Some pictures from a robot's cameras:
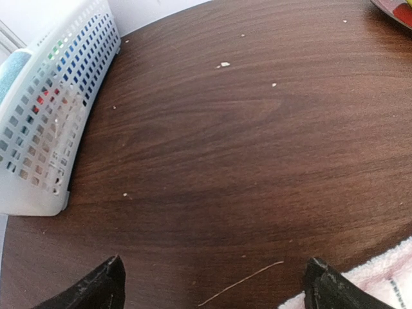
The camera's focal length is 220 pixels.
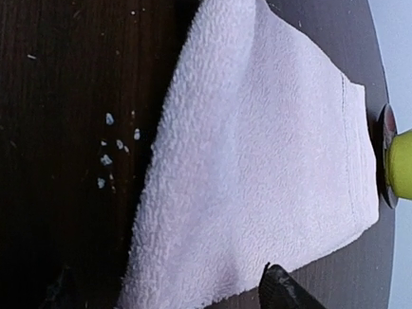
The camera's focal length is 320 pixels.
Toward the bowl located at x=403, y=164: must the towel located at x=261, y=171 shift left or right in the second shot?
right
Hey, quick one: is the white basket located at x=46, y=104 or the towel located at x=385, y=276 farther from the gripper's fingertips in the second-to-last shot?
the white basket
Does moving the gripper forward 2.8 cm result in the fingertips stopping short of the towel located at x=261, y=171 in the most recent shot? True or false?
true
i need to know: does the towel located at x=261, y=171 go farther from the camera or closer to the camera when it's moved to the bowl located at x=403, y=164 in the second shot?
farther
